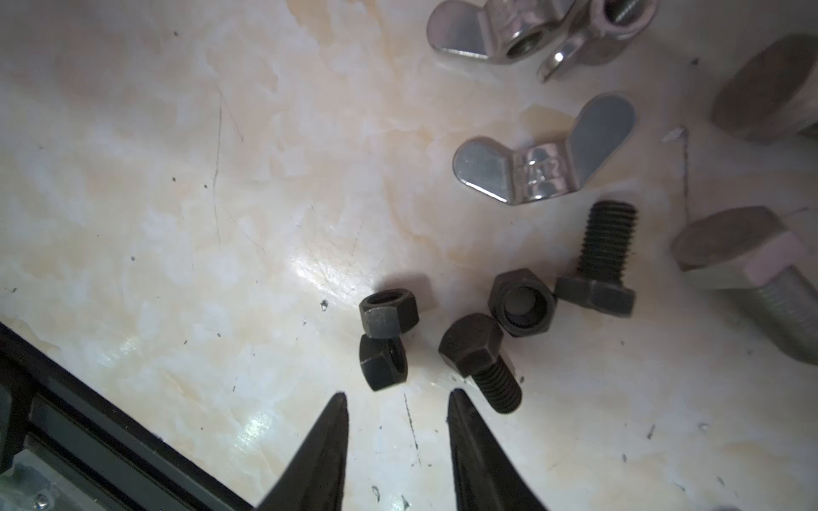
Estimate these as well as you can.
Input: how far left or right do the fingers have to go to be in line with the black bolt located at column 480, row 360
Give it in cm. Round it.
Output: 3 cm to the right or so.
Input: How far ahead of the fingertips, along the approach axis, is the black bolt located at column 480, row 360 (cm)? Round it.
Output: 1 cm ahead.
